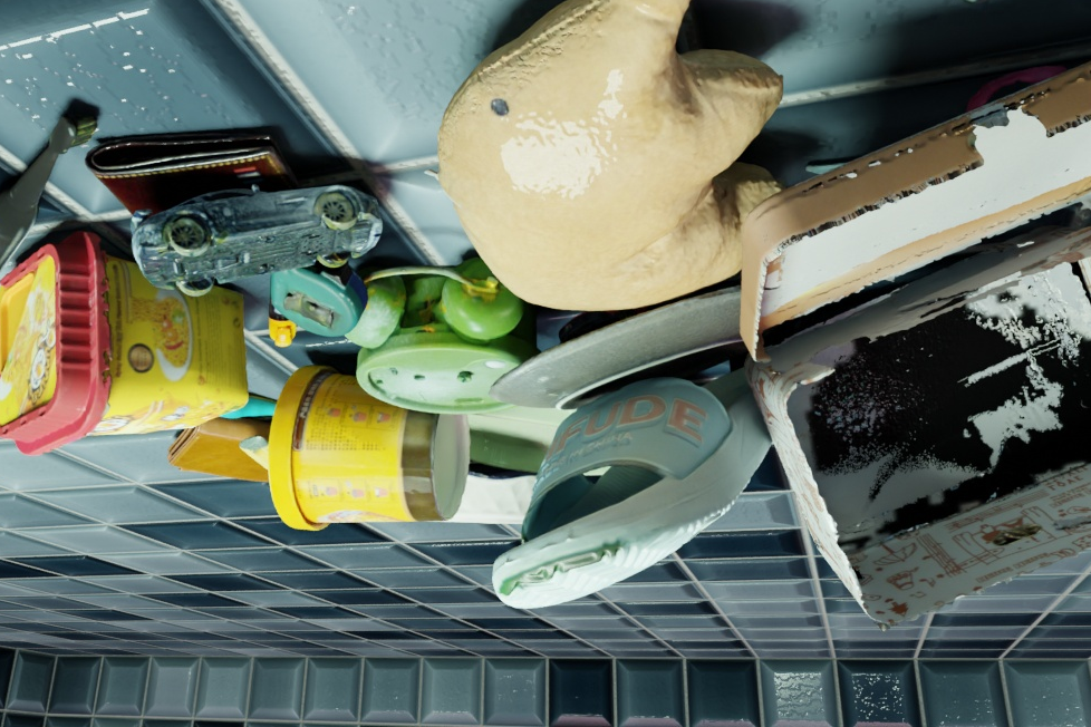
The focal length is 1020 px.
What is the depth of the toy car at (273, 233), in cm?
49.9
